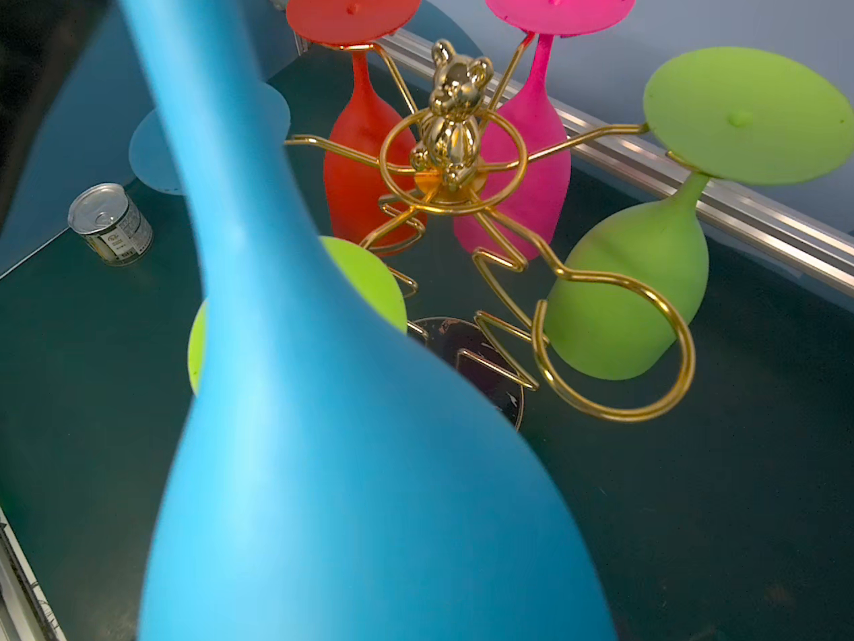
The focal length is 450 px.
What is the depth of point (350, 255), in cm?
16.7
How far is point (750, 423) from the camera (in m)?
0.419
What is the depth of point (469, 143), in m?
0.194
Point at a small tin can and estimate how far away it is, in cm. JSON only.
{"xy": [106, 218], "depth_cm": 55.2}
